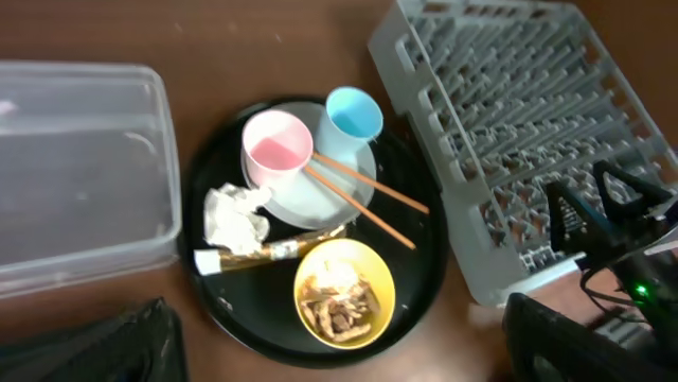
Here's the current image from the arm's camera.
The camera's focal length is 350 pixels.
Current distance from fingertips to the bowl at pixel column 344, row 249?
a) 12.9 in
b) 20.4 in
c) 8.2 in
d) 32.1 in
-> a) 12.9 in
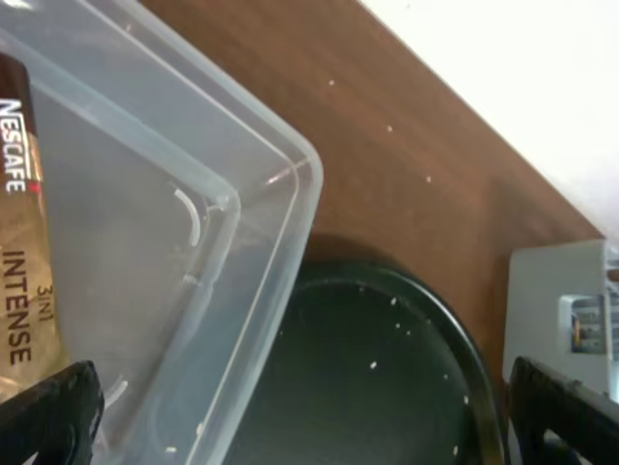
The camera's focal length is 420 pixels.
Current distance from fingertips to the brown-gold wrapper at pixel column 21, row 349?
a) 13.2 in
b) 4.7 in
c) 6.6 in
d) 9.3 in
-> c) 6.6 in
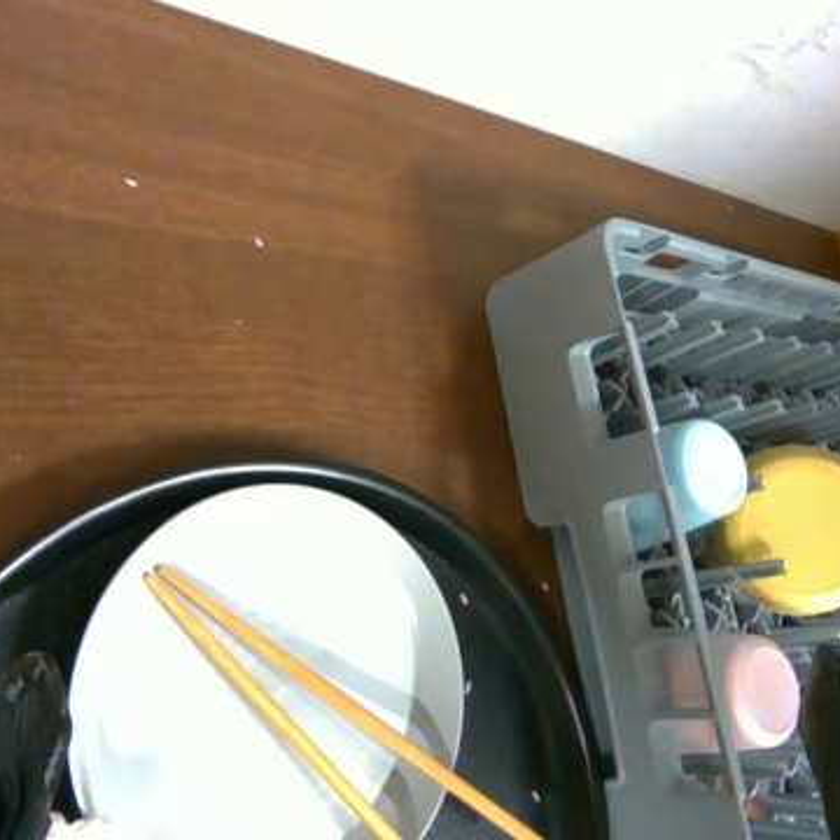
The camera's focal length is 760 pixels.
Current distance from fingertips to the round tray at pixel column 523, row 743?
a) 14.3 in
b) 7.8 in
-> a) 14.3 in
